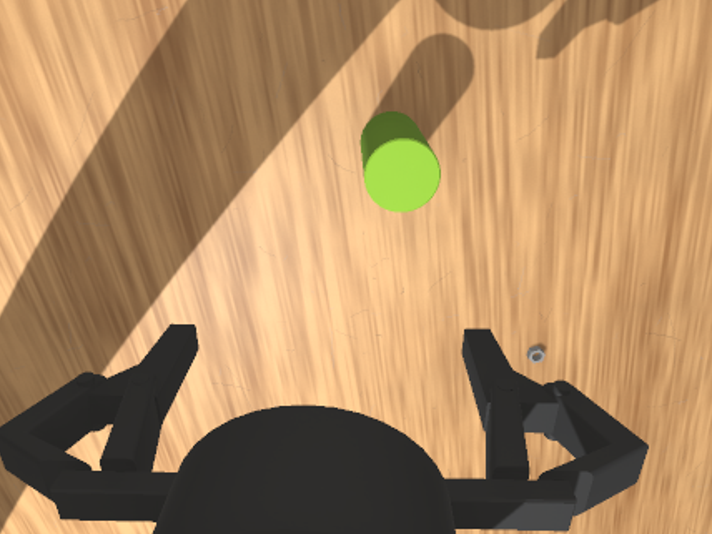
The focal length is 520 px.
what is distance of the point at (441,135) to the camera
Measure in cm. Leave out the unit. 28.3
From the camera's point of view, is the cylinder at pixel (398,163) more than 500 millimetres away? no
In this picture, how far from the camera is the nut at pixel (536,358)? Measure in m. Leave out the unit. 0.347
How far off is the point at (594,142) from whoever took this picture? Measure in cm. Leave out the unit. 28.6
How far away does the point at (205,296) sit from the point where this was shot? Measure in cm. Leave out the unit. 32.6
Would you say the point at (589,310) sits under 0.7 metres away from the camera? yes
